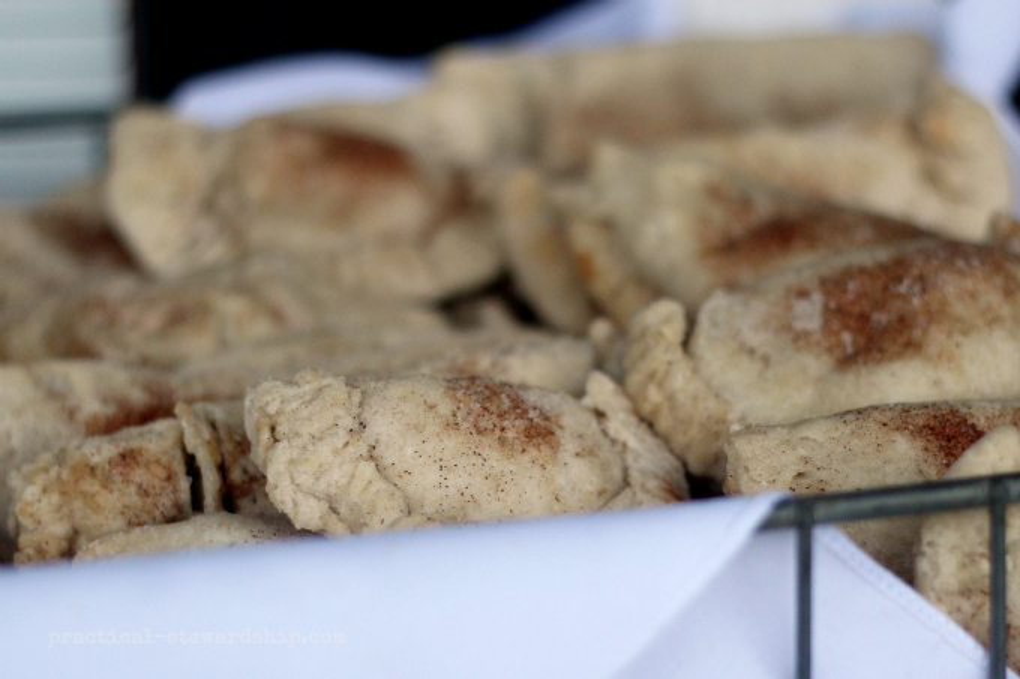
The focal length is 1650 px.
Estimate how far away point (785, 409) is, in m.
0.442
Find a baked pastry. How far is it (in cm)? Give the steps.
Pixel: (449, 450)
Edge pixels: (254, 447), (680, 468)
Size in pixels = sqrt((680 - 254)**2 + (468 - 447)**2) = 427 px
True size ~ 10.5 cm
Distance = focal length * true size / size in pixels = 1650 * 10.5 / 427 = 40.6 cm
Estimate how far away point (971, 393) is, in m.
0.439
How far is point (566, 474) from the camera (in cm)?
41.4
